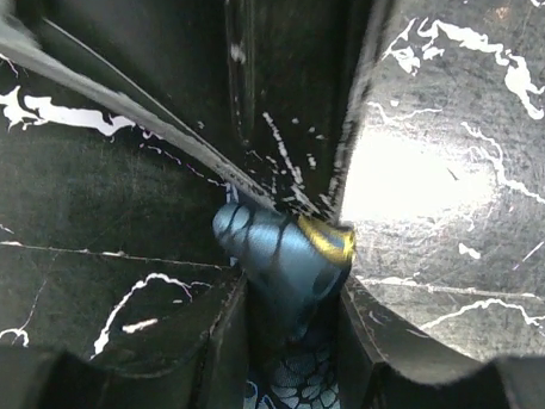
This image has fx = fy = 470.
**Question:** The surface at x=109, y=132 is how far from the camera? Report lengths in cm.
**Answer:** 15.1

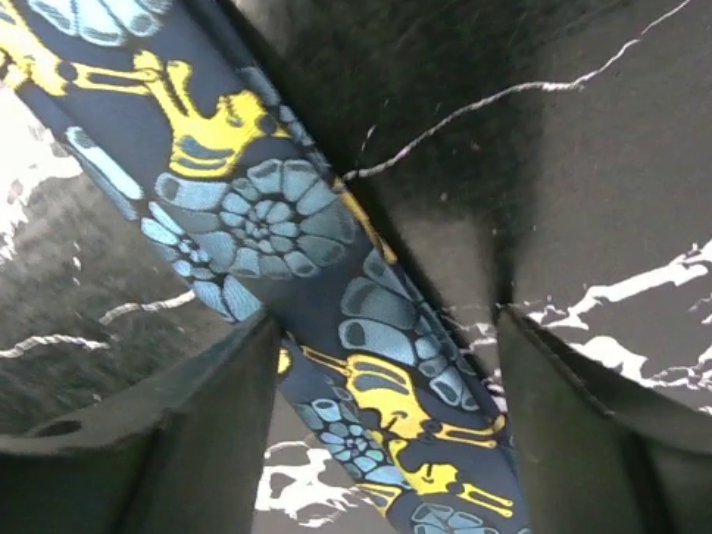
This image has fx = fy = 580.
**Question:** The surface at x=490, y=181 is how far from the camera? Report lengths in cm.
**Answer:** 12.4

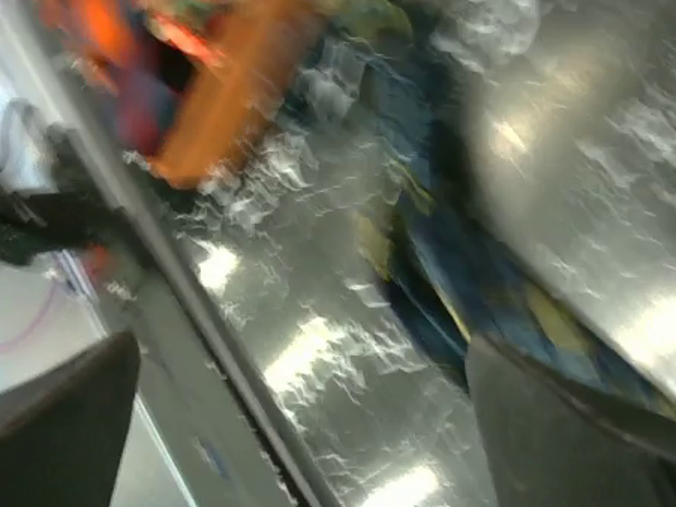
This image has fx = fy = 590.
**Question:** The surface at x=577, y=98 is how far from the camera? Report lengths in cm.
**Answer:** 28.4

